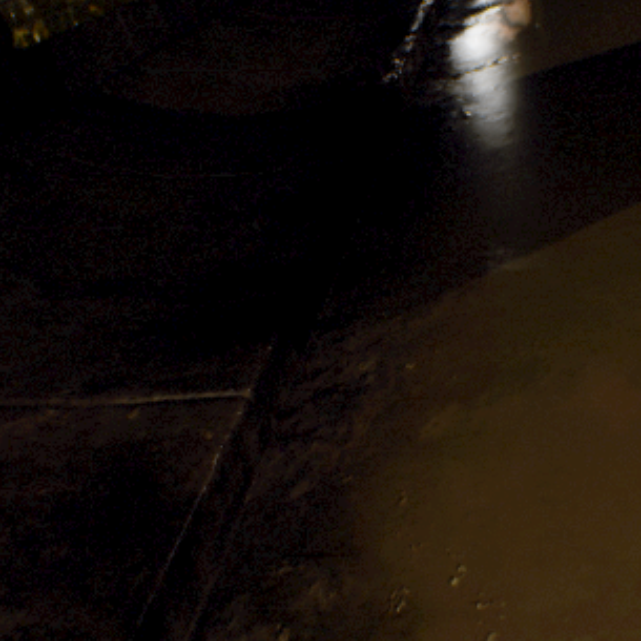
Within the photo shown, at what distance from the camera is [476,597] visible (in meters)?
0.95

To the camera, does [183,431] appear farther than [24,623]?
Yes

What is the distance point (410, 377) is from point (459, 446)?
255 millimetres

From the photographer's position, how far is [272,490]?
1.29 m

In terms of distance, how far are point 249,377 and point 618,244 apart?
0.94 metres

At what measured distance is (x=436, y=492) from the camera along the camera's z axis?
3.73 feet

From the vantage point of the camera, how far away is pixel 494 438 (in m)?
1.20

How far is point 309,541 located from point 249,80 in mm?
2923

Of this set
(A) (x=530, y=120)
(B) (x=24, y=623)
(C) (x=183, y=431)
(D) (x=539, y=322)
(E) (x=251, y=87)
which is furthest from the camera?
(E) (x=251, y=87)

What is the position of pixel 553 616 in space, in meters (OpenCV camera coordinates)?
(0.32, 0.41, 0.88)

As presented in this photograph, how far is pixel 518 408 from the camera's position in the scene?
4.06 feet

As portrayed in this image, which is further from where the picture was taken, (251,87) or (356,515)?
(251,87)

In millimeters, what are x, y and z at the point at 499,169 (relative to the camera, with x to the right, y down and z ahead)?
(603, -499, 2203)

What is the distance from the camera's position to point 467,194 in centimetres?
212

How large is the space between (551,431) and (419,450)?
0.24m

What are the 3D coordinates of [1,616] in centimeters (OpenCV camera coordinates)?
(-48, 45, 106)

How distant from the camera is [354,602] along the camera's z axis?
102cm

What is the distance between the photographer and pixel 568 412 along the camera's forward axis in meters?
1.18

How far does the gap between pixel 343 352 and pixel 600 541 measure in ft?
2.59

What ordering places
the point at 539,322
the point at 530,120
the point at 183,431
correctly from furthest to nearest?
the point at 530,120 → the point at 539,322 → the point at 183,431

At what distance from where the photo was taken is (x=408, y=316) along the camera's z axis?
1.64 m

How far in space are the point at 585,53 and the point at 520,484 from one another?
2.53 meters

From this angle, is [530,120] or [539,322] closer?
[539,322]
